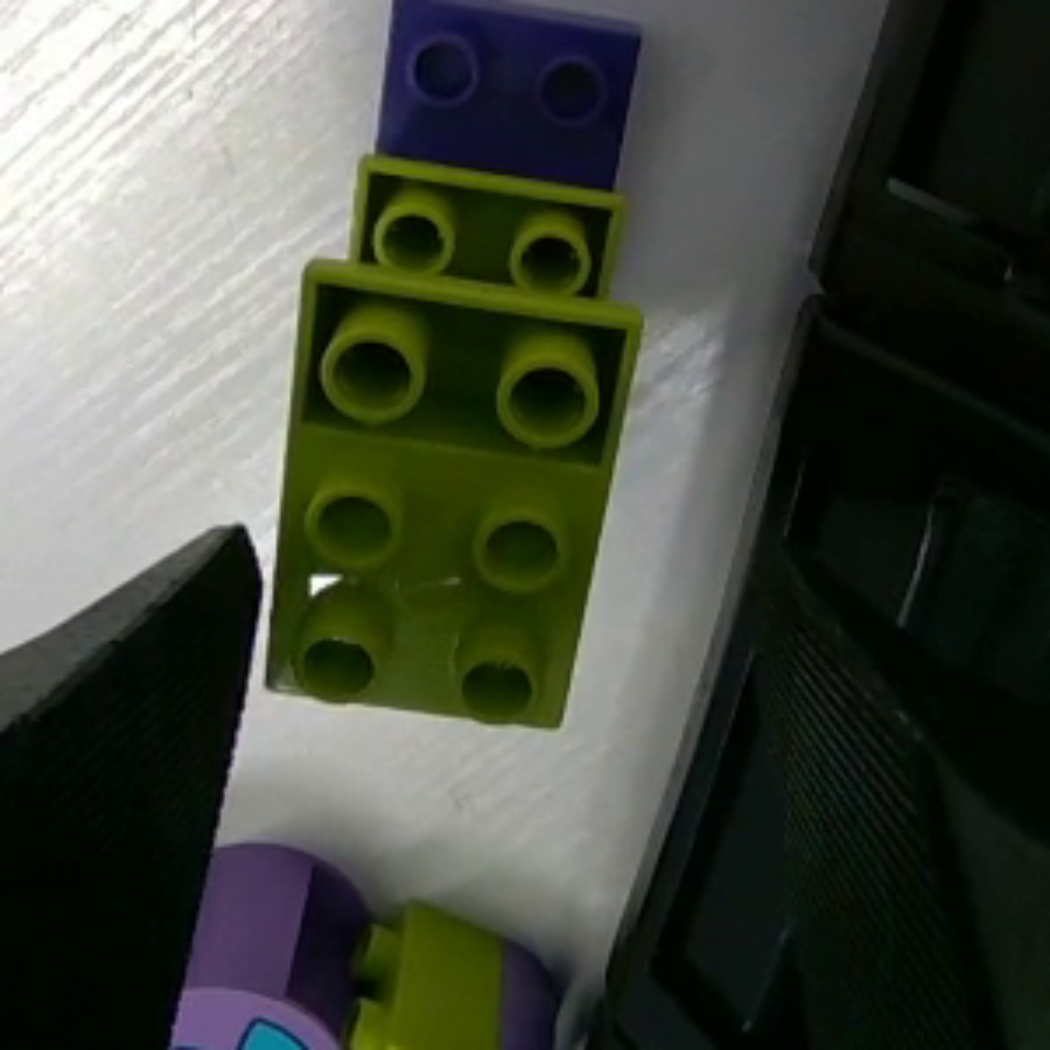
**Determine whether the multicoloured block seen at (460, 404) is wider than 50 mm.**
No

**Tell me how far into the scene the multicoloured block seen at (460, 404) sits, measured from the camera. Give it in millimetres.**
Close to 131 mm.

